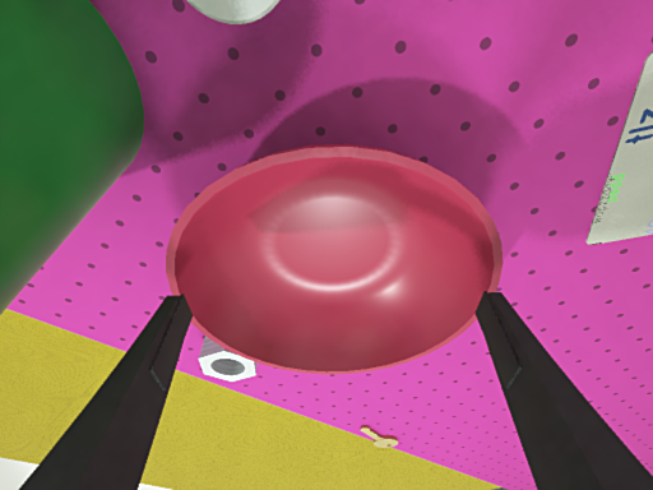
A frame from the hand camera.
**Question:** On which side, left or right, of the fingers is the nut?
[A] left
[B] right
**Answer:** [A]

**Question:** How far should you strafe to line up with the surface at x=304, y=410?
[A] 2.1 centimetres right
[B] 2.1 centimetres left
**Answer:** [B]

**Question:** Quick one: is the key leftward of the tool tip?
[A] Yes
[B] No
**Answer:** [B]

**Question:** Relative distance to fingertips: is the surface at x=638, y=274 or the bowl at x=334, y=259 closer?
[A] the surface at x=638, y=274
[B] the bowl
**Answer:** [B]

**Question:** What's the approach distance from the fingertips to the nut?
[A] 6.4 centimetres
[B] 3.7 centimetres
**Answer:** [B]

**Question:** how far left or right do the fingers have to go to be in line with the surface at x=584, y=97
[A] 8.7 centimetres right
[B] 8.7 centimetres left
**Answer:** [A]

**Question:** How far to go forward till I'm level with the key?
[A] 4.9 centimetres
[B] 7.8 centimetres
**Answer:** [A]

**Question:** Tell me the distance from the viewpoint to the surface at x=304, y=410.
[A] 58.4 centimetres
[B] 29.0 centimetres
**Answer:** [B]

